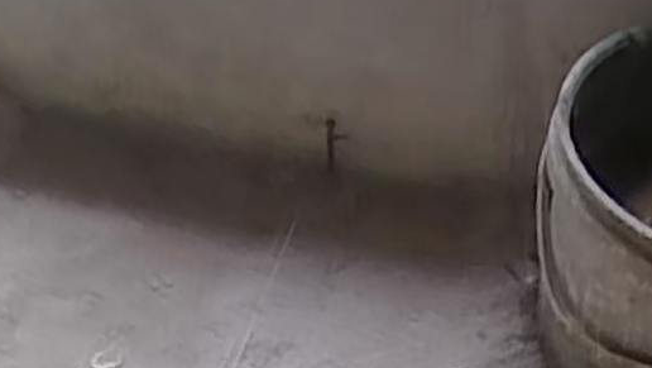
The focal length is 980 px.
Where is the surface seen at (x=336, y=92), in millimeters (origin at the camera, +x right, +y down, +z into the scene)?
(8, -76, 830)

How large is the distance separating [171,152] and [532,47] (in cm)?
31.3

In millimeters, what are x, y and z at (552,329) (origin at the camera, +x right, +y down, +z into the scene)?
(138, 89, 609)

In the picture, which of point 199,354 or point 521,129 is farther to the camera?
point 521,129

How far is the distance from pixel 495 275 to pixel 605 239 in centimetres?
19.6

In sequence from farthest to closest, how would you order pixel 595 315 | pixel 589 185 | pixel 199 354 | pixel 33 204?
pixel 33 204 → pixel 199 354 → pixel 595 315 → pixel 589 185

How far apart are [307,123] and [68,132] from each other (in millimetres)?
221

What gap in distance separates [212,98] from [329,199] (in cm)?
14.3

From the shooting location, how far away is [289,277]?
71.5 centimetres

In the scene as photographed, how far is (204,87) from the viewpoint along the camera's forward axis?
821 mm

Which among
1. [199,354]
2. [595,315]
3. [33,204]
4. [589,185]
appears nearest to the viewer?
[589,185]

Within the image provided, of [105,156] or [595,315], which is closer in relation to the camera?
[595,315]

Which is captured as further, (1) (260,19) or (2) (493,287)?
(1) (260,19)

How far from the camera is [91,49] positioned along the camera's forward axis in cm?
83.2

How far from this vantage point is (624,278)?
1.718 feet

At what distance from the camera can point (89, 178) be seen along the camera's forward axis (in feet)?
2.75

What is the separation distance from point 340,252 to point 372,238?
4.8 cm

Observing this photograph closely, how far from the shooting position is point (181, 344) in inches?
26.79

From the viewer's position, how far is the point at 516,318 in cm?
67.9

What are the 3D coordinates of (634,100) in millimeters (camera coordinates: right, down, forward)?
(193, -52, 640)

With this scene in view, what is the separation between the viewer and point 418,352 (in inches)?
25.83

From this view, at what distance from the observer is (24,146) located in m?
0.85

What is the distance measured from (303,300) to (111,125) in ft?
0.81
